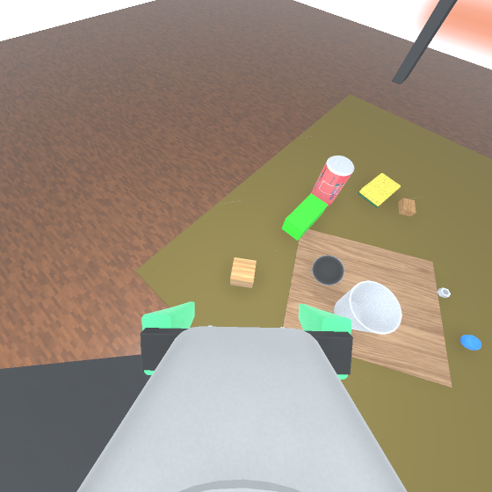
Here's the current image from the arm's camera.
Q1. how far ahead along the gripper direction is the can at [333, 178]
[1] 35.0 cm
[2] 22.7 cm
A1. [1] 35.0 cm

Q2. fingertips—the cube at [242, 272] distance?
[1] 47.4 cm
[2] 27.3 cm
A2. [2] 27.3 cm

Q3. how far do I still have to push forward to be even with the block at [304, 216]
[1] 17.3 cm
[2] 35.8 cm
A3. [2] 35.8 cm

Q4. How far to go forward till I'm level with the cup at [370, 308]?
[1] 60.1 cm
[2] 39.7 cm
[3] 26.2 cm
[4] 17.3 cm
A4. [3] 26.2 cm

Q5. Gripper needs to face the can at [333, 178]. What's the shift across and up/down?
[1] left by 20.3 cm and down by 17.1 cm
[2] left by 20.3 cm and up by 17.1 cm
[3] right by 20.3 cm and up by 17.1 cm
[4] right by 20.3 cm and down by 17.1 cm
A5. [3] right by 20.3 cm and up by 17.1 cm

Q6. How much should the hand move in the plane normal to the approach direction to point right at the block at [304, 216]?
[1] right by 13.9 cm and down by 8.2 cm
[2] left by 13.9 cm and up by 8.2 cm
[3] right by 13.9 cm and up by 8.2 cm
[4] left by 13.9 cm and down by 8.2 cm
A6. [3] right by 13.9 cm and up by 8.2 cm

Q7. does the tool need to go right to center on the ball at [328, 270]
[1] Yes
[2] No
A7. [1] Yes

